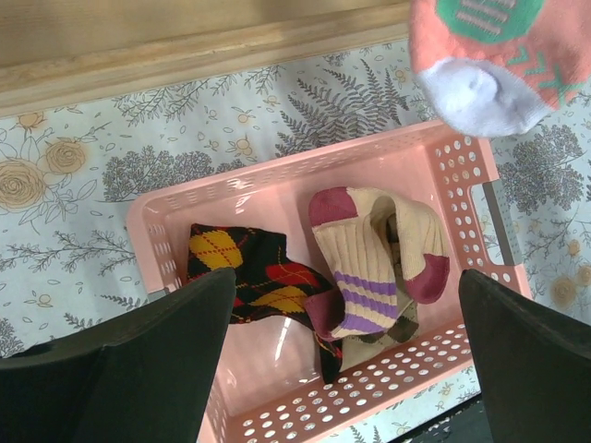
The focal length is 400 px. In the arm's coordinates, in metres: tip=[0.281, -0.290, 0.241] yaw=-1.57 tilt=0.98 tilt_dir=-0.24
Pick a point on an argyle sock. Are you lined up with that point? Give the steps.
Argyle sock: at (508, 53)
Spot straight below the gripper: (270, 261)
Gap right in the image ≈ 0.077 m
Gap up in the image ≈ 0.100 m
Image right, in the arm's axes = (cos(yaw), sin(yaw)) = (cos(-1.57), sin(-1.57)) = (0.001, -1.000)
Image up, in the arm's axes = (-sin(yaw), cos(yaw)) = (1.000, 0.001)
Move = gap right · image right + gap up · image up = 0.077 · (0.001, -1.000) + 0.100 · (1.000, 0.001) = (0.100, -0.077) m
New position = tip + move = (0.281, -0.290) + (0.100, -0.077) = (0.381, -0.367) m
Distance to move = √(0.100² + (-0.077)²) = 0.126 m
Lined up (within 0.02 m)? 0.126 ≥ 0.02, so no
